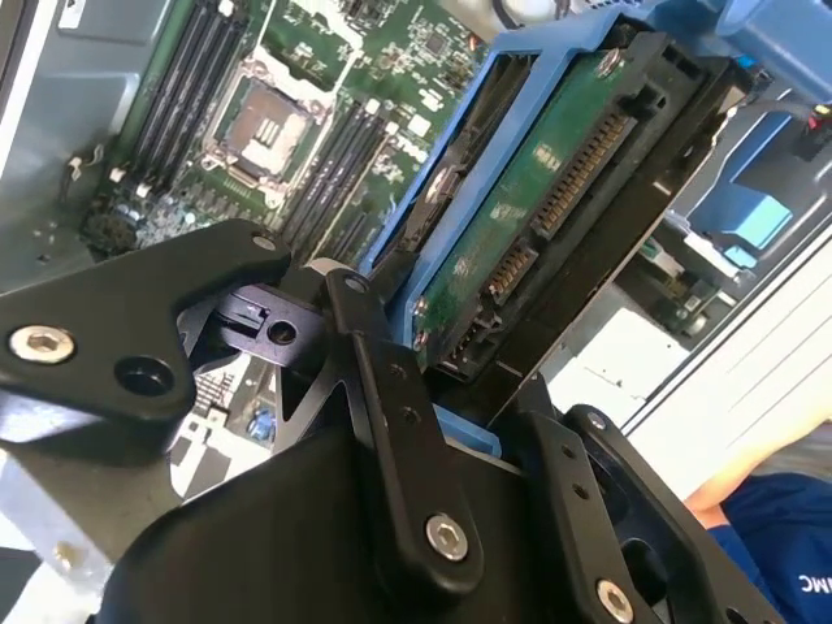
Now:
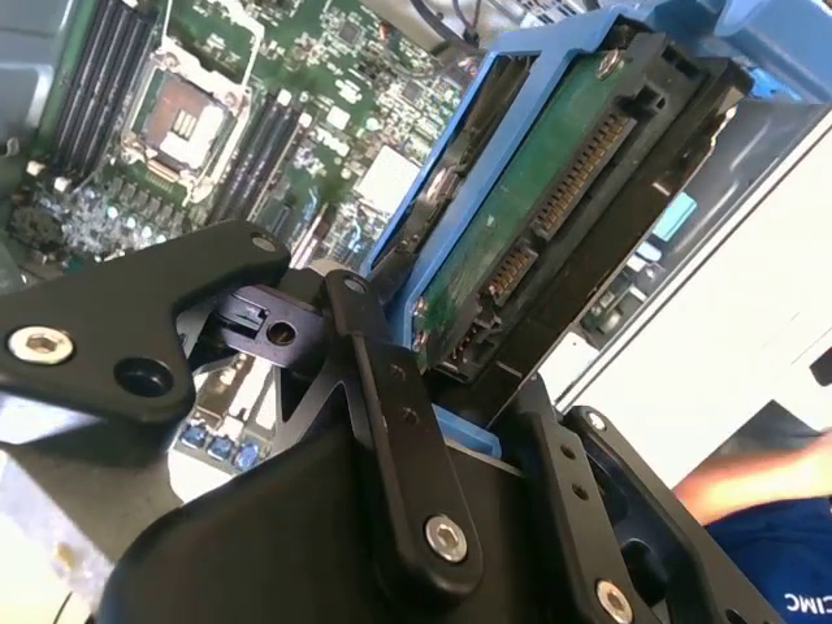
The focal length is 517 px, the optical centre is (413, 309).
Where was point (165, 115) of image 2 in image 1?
[249, 122]
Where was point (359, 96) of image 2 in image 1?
[441, 105]
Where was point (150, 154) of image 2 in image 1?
[231, 160]
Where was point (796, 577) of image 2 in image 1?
[808, 559]
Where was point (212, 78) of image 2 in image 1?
[300, 86]
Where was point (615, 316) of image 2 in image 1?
[701, 320]
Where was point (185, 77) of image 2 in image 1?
[272, 85]
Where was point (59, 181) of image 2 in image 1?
[141, 187]
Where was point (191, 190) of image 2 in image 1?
[269, 196]
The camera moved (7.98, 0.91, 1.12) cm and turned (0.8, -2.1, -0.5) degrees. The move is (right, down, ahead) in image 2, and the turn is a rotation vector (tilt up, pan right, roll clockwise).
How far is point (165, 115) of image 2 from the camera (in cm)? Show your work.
Same point in image 1: (249, 122)
Lens distortion: small
Corrected for the turn = (249, 122) rotated by (-0.8, 2.1, 0.5) degrees = (272, 131)
Parallax in x = 272 − 165 = 107 px
Pixels from centre = 272 − 413 = -141 px
Depth = (focal length × move right − pixels from centre × move ahead) / parallax = (517 × 7.98 − (-141) × 1.12) / 107 = (4125.66 − (-157.92)) / 107 = 4283.58 / 107 = 40.0 cm
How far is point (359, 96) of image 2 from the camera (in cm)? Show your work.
Same point in image 1: (441, 105)
Lens distortion: small
Corrected for the turn = (441, 105) rotated by (-0.8, 2.1, 0.5) degrees = (462, 113)
Parallax in x = 462 − 359 = 103 px
Pixels from centre = 462 − 413 = 49 px
Depth = (focal length × move right − pixels from centre × move ahead) / parallax = (517 × 7.98 − 49 × 1.12) / 103 = (4125.66 − 54.88) / 103 = 4070.78 / 103 = 39.5 cm
